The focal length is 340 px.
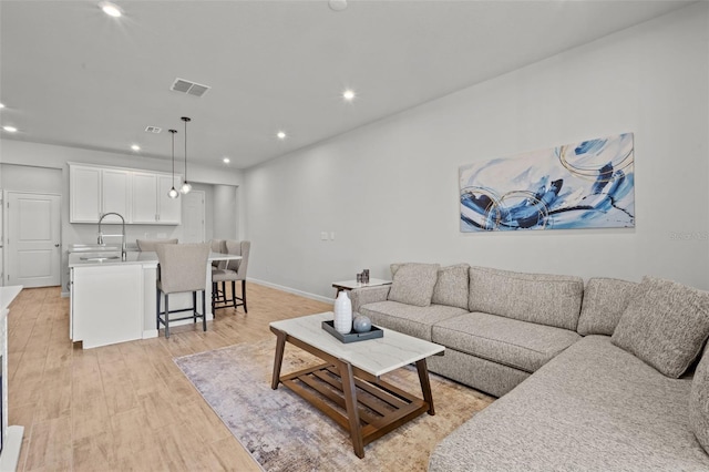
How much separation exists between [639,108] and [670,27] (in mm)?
552

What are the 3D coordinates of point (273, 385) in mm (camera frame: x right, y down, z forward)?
(-590, 1080, 2453)

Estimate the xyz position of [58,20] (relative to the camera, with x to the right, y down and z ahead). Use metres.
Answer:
(-2.15, -1.56, 2.45)

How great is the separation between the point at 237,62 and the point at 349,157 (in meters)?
2.28

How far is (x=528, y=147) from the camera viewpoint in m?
3.11

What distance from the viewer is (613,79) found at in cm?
265

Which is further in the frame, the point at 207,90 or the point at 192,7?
the point at 207,90

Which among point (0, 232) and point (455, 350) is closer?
point (455, 350)

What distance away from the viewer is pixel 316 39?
2715 millimetres

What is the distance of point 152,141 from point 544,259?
5961 mm

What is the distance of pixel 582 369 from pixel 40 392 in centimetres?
346

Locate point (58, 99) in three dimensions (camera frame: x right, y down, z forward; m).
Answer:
(-3.39, -1.57, 3.87)

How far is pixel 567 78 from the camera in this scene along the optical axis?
288 centimetres

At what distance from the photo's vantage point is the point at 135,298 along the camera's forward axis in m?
3.64

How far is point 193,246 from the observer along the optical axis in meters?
3.82

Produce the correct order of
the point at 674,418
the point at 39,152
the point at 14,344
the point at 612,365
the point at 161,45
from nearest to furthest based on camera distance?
the point at 674,418 → the point at 612,365 → the point at 161,45 → the point at 14,344 → the point at 39,152

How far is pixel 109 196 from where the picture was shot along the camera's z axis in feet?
20.3

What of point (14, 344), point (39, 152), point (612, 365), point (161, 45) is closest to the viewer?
point (612, 365)

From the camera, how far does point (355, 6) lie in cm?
232

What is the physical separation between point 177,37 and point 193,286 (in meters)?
2.53

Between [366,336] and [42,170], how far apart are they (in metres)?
7.73

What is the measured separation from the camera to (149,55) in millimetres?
2949

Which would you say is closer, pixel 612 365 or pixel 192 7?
pixel 612 365
